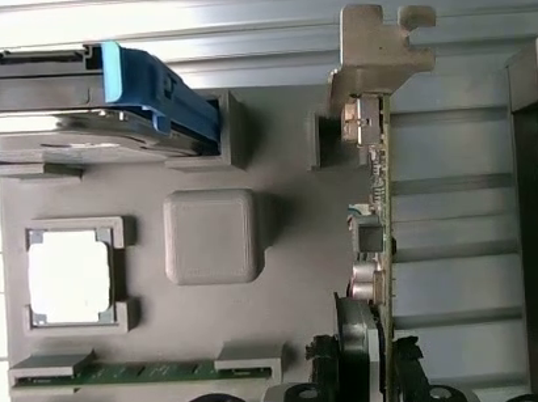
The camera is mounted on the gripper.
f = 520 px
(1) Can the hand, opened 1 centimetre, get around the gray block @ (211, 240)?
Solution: nope
